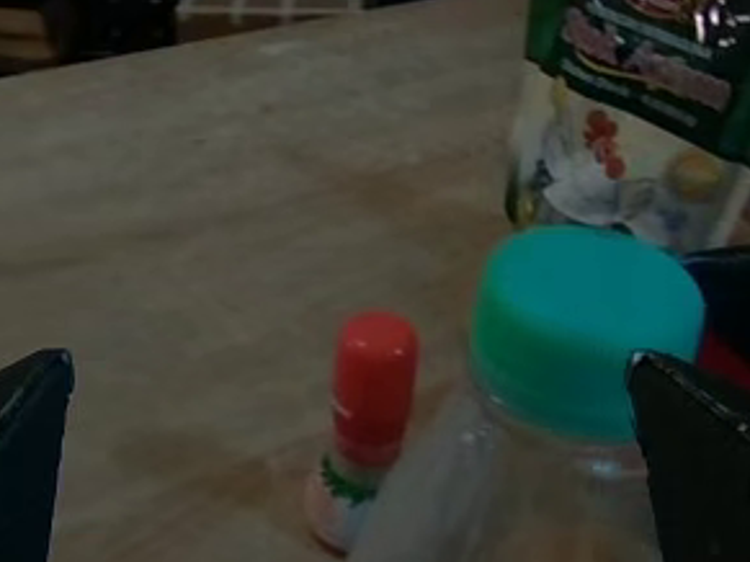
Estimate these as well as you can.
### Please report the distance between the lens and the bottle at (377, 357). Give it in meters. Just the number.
0.353

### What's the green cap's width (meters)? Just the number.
0.030

